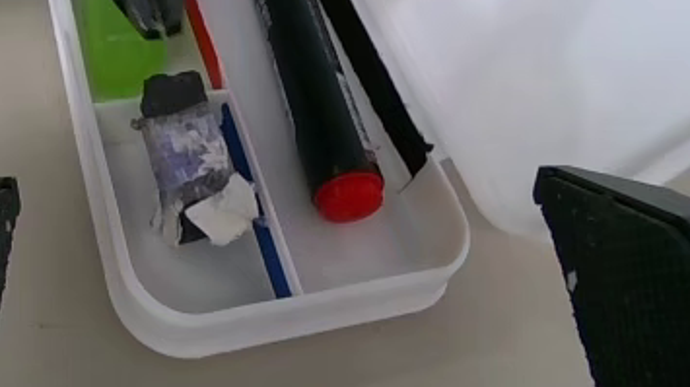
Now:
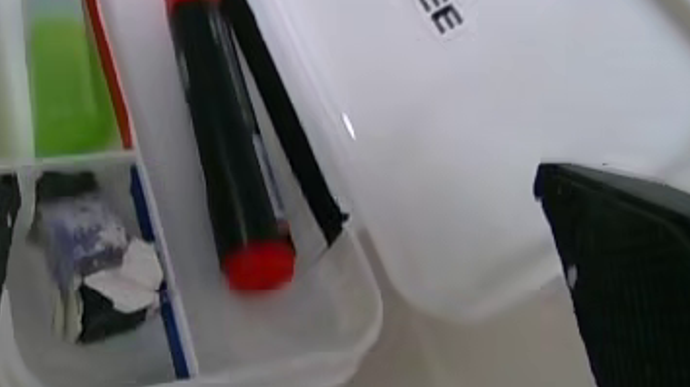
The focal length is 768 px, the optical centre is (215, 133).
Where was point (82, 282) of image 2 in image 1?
[182, 211]
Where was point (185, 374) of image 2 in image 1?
[285, 293]
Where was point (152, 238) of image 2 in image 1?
[246, 169]
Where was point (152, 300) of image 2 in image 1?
[245, 230]
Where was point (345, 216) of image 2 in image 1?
[429, 147]
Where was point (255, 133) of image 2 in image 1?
[338, 70]
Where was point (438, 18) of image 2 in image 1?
out of view
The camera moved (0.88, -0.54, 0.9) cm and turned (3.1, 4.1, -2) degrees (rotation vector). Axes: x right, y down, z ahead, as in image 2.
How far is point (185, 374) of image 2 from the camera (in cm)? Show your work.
In image 1: (285, 293)
Lens distortion: small
With the camera's turn undone = (285, 293) rotated by (-3.1, -4.1, 2) degrees = (224, 338)
Parallax in x = 224 - 185 = 39 px
Pixels from centre = 224 - 215 = 9 px
Depth = (focal length · move right - pixels from centre · move ahead) / parallax = (768 · 0.88 - 9 · 0.9) / 39 = (675.84 - 8.1) / 39 = 667.74 / 39 = 17.1 cm
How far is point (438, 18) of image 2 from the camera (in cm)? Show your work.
In image 1: out of view, so can't triangulate
Estimated depth ≈ 17.9 cm
